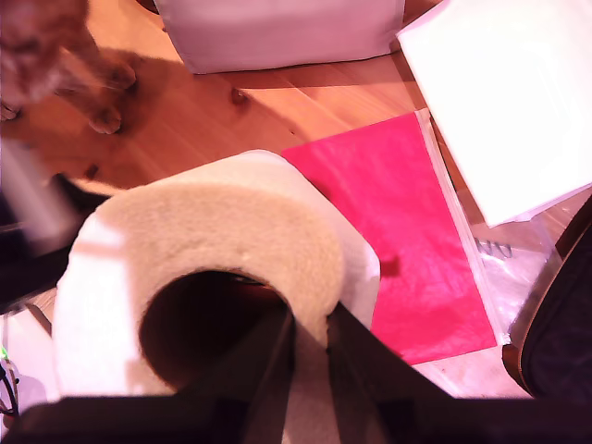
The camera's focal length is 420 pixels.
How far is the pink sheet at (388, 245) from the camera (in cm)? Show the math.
Real size ≈ 25.6 cm
Opposite edges: (348, 133), (429, 360)
Apparent size = √((429 − 348)² + (360 − 133)²) = 241 px
Distance from the camera = focal length × real size / apparent size = 420 × 25.6 / 241 = 44.6 cm
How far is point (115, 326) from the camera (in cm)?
11.2
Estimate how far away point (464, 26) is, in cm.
40.3
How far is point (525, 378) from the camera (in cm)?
35.8
